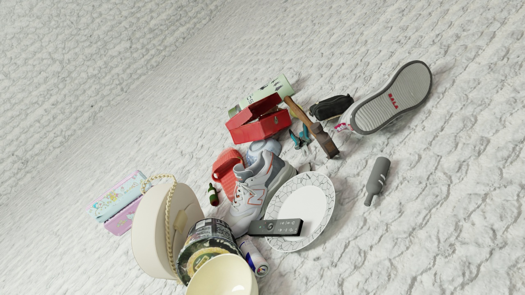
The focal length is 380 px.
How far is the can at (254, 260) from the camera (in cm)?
78.5
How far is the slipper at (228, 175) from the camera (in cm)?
107.9
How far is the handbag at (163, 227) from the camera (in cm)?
87.7
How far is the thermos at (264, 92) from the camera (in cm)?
126.7
